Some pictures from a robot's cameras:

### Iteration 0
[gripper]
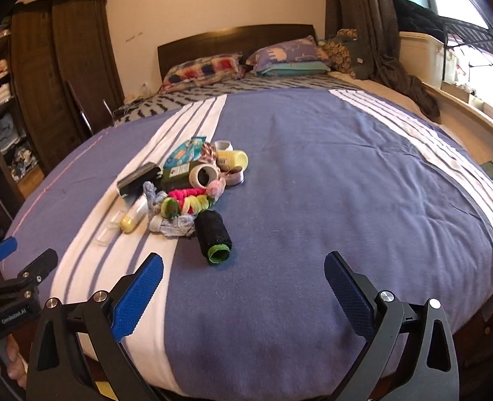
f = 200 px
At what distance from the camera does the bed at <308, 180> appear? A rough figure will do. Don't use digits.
Twenty-four centimetres

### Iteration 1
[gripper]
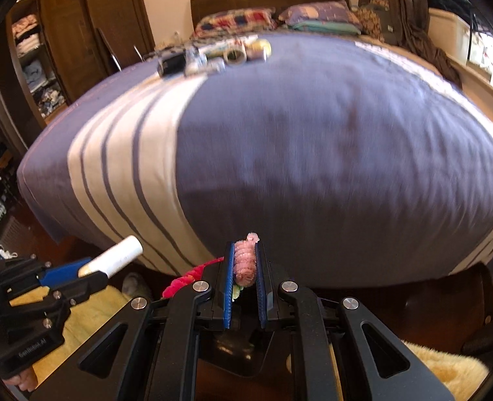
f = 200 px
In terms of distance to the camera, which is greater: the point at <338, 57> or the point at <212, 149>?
The point at <338, 57>
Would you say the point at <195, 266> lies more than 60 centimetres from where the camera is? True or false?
False
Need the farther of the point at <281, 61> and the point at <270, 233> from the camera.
The point at <281, 61>
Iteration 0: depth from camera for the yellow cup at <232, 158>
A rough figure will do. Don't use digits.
Twenty-six centimetres

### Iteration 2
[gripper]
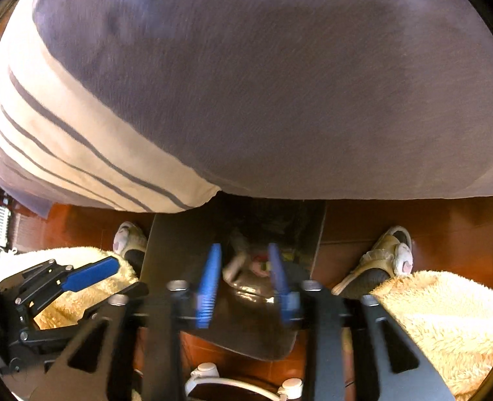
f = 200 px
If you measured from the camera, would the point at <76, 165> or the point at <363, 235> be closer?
The point at <76, 165>
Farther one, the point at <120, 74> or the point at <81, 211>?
The point at <81, 211>
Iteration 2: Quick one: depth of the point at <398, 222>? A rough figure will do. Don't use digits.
Thirty-four centimetres
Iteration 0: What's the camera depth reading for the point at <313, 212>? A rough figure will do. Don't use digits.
Twenty centimetres

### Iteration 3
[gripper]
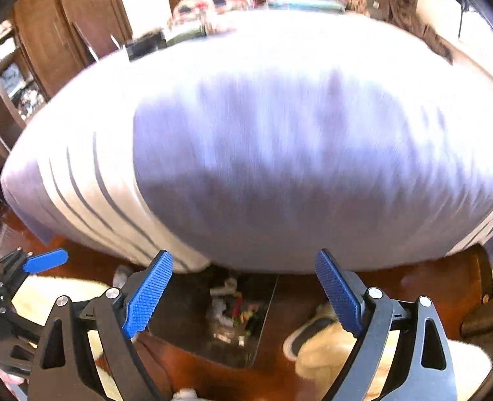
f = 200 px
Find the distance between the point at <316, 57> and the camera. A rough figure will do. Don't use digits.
Twelve centimetres
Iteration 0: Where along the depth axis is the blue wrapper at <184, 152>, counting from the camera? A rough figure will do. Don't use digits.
Thirty-two centimetres

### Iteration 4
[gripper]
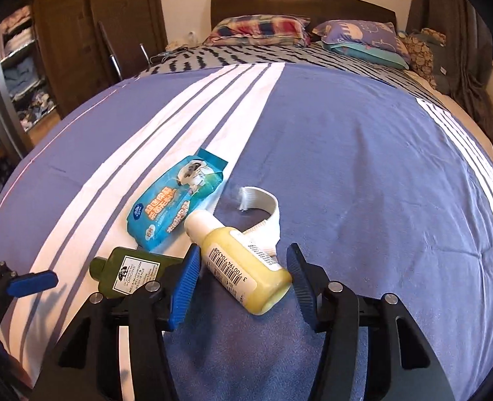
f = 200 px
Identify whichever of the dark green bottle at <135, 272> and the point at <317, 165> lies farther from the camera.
The point at <317, 165>
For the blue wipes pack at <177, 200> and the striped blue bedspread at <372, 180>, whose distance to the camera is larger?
The striped blue bedspread
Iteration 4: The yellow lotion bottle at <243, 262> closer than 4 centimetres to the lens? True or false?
False
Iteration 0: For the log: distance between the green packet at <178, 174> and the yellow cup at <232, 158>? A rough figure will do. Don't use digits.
Eight centimetres

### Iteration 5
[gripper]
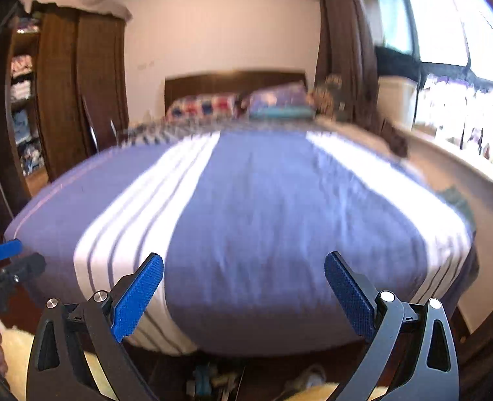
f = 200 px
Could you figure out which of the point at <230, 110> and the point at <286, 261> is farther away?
The point at <230, 110>
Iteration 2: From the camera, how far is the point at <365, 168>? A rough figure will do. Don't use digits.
Ten centimetres
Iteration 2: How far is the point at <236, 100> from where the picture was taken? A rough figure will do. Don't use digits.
Seven centimetres
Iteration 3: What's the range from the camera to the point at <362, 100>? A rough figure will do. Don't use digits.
Ten centimetres
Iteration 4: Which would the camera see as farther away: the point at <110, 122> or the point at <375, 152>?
The point at <110, 122>
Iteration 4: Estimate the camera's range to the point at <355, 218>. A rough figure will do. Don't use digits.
Fifteen centimetres
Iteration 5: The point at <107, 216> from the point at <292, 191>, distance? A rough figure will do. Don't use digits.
Forty centimetres
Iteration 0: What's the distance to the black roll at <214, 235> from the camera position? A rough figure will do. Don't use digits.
Sixteen centimetres
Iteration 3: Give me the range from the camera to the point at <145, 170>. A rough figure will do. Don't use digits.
Thirteen centimetres
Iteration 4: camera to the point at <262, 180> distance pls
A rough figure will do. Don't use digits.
Eighteen centimetres
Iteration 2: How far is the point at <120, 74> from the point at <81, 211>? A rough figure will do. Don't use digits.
Eighty-three centimetres
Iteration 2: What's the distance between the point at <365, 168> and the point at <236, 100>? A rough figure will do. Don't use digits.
Eight centimetres
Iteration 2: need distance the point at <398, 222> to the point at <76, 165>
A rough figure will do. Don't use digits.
Fifty-two centimetres
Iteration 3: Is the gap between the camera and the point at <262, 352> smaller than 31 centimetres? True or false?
False
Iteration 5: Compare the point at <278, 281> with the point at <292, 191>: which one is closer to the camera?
The point at <278, 281>
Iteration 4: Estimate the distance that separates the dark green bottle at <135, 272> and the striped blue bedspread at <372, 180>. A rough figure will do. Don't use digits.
Twenty-two centimetres
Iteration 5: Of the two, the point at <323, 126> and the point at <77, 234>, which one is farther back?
The point at <323, 126>
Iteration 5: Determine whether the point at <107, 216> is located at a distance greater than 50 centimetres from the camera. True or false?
False
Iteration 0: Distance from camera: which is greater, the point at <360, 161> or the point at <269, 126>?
The point at <269, 126>
